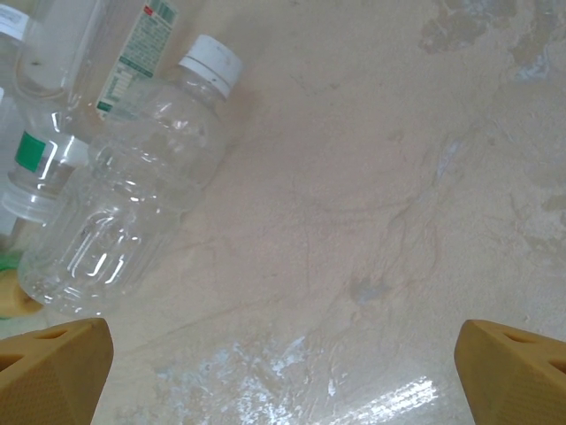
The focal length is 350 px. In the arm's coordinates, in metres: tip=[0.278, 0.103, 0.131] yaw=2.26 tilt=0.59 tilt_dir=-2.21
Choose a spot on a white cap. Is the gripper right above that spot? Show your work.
White cap: at (209, 57)
Where the gripper would land: (315, 285)
Error right in the image ≈ -0.050 m
Error up in the image ≈ 0.122 m
Image right, in the arm's axes = (cos(yaw), sin(yaw)) = (cos(2.26), sin(2.26)) = (-0.636, 0.772)
Image up, in the arm's axes = (-sin(yaw), cos(yaw)) = (-0.772, -0.636)
Move = error right × image right + error up × image up = -0.050 × (-0.636, 0.772) + 0.122 × (-0.772, -0.636) = (-0.062, -0.116) m
Target = tip + move = (0.278, 0.103) + (-0.062, -0.116) = (0.216, -0.013) m
Length of the move = √((-0.062)² + (-0.116)²) = 0.132 m
Lined up (within 0.02 m)? 0.132 ≥ 0.02, so no
